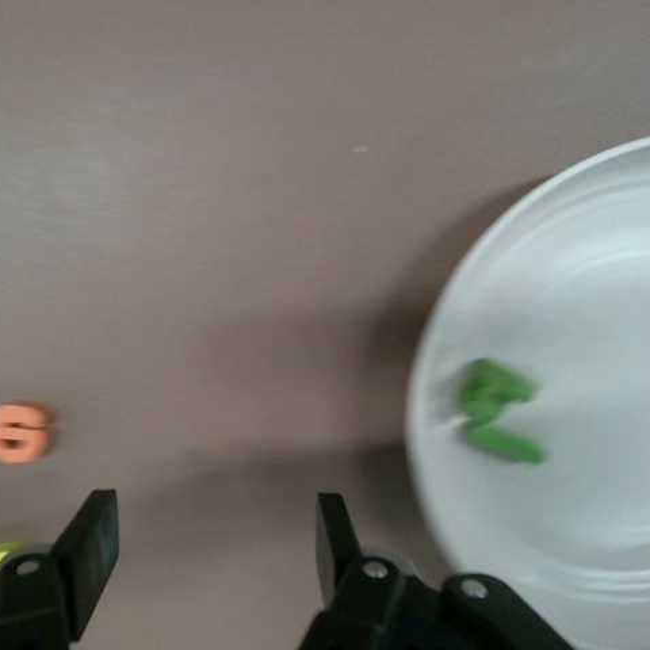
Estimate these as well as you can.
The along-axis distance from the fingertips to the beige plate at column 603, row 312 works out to 5 cm.
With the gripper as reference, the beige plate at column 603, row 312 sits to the right.
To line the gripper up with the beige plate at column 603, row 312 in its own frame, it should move 15 cm right and 6 cm up.
